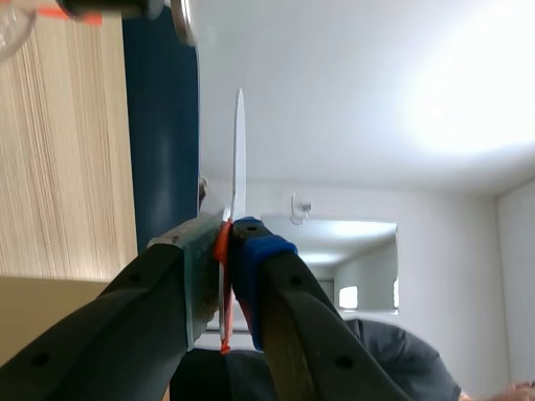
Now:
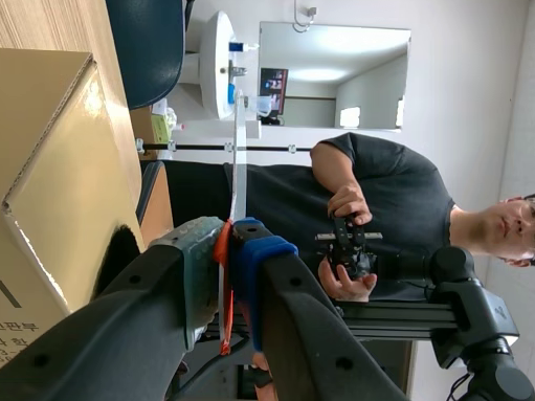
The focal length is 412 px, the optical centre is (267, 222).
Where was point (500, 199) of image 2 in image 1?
[510, 381]
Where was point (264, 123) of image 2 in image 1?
hidden
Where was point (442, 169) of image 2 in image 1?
[445, 352]
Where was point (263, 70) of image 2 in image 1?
hidden
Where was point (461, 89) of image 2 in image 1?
[450, 273]
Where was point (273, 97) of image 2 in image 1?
hidden
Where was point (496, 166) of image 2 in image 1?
[499, 348]
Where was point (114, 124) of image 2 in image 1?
hidden
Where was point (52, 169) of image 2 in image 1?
hidden
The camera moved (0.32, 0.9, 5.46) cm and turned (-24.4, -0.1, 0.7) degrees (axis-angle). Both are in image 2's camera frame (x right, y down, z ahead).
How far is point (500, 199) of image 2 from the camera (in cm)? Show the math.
In image 1: (510, 381)
Lens distortion: small
Corrected for the turn = (510, 381) rotated by (24.4, 0.1, -0.7) degrees = (496, 196)
Shift in x = 496 - 500 = -4 px, too small to triangulate
Estimated depth ~ 271.2 cm
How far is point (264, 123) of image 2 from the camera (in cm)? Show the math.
In image 1: hidden, so can't triangulate
Estimated depth ~ 276.5 cm
